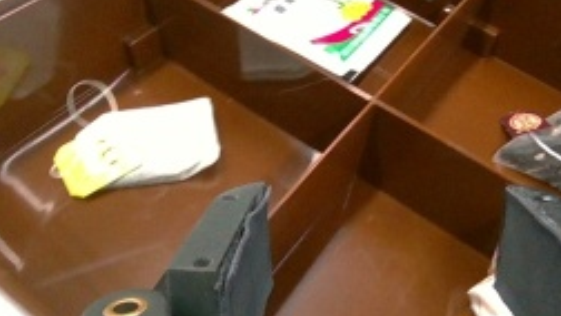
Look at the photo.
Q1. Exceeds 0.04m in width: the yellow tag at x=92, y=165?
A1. no

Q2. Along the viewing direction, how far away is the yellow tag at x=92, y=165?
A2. Along the camera's viewing axis, the yellow tag at x=92, y=165 is 196mm out.

